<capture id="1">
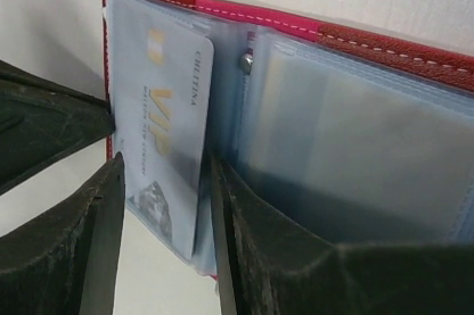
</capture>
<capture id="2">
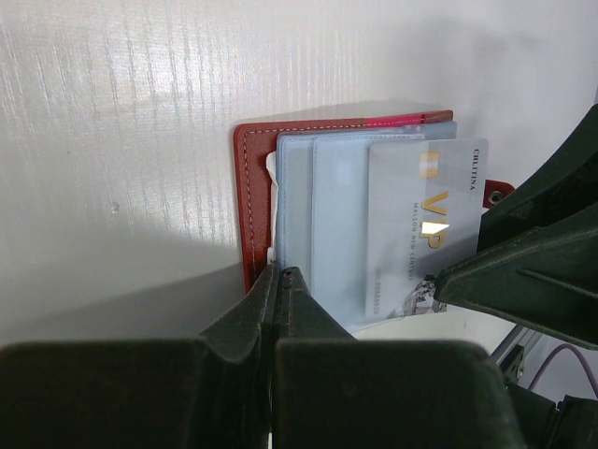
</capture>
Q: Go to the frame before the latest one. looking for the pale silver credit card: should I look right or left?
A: Left.
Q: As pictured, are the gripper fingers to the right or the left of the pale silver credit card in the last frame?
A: Left.
